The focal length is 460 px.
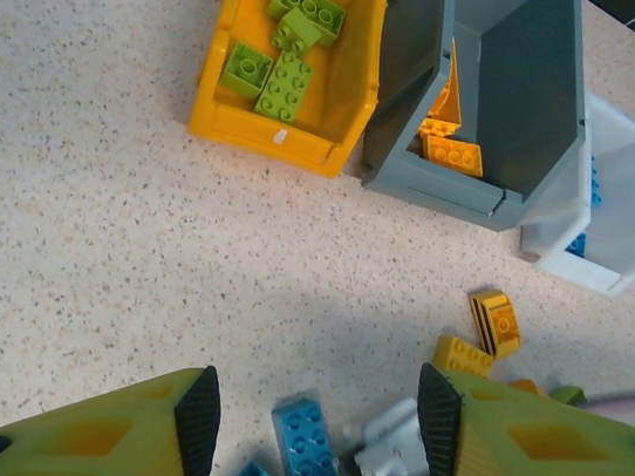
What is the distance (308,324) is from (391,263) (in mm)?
96

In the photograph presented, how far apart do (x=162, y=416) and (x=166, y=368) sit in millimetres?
261

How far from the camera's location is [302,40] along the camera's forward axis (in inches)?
14.38

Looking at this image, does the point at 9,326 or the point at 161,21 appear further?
the point at 161,21

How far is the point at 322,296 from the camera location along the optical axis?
14.55 inches

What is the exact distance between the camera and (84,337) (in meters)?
0.292

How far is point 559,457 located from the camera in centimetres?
6.9

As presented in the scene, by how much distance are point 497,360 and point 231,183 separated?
29.8 centimetres

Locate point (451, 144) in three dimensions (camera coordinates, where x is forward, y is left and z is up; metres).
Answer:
(0.428, -0.127, 0.088)

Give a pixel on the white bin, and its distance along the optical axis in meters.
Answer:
(620, 178), 0.503 meters

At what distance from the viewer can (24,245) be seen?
11.24 inches

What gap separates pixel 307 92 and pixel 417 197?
132 millimetres

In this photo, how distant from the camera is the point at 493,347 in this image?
1.357ft

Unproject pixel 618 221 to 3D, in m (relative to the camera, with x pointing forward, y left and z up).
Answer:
(0.493, -0.327, 0.018)

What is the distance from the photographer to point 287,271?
36.0cm

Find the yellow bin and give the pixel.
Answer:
(233,120)

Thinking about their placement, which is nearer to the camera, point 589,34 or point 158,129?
point 158,129

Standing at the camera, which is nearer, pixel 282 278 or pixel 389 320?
pixel 282 278

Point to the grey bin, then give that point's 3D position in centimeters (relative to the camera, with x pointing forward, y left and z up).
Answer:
(525,73), at (43.3, -20.0, 15.8)

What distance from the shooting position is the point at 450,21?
32.2 centimetres
